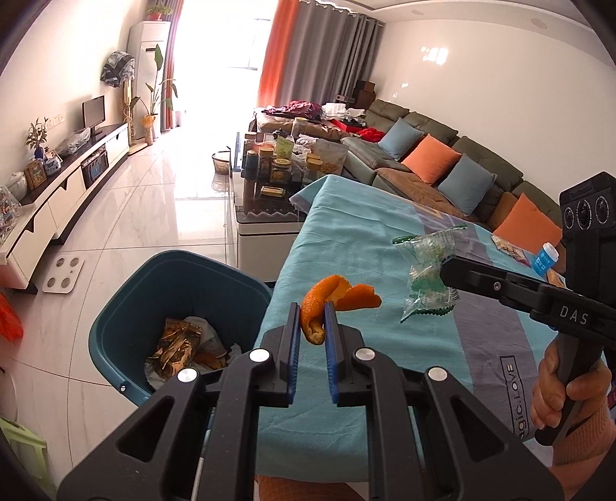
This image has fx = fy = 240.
The point at column 198, row 313 is it farther from camera than the point at column 464, row 364? (Y/N) Y
Determine the distance from the point at column 304, row 94 to the point at column 464, row 364. [metres] My estimate is 3.81 meters.
What is the true 3D distance from the point at column 155, row 209 to the point at column 377, row 261? [metres] Around 1.65 meters, point to point.
Depth reading at the point at column 155, row 209? [metres] I'd say 1.39 meters.
Figure out the depth difference between the point at column 320, row 58 and the closer point at column 377, row 261
[metres] The point at column 320, row 58 is farther by 2.41 meters.
The point at column 304, row 94 is it farther from camera than the point at column 212, row 222? (Y/N) Y
